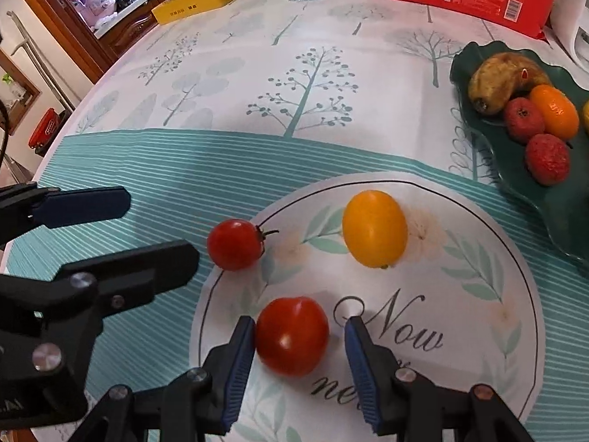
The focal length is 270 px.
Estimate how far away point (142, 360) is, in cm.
14.2
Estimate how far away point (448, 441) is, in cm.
9.8
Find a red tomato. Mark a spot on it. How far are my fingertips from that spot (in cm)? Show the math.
Where the fingertips would meet: pixel (302, 326), depth ~ 12.9 cm
Red tomato: pixel (236, 242), depth ~ 13.0 cm
Forward = object depth - fingertip depth = 13.0 - 12.9 = 0.1 cm
Right of the fingertips ~ -3.2 cm
Down from the fingertips ~ -4.1 cm
Distance = sqrt(forward**2 + right**2 + down**2) = sqrt(0.1**2 + (-3.2)**2 + (-4.1)**2) = 5.2 cm
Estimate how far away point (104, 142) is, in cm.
23.0
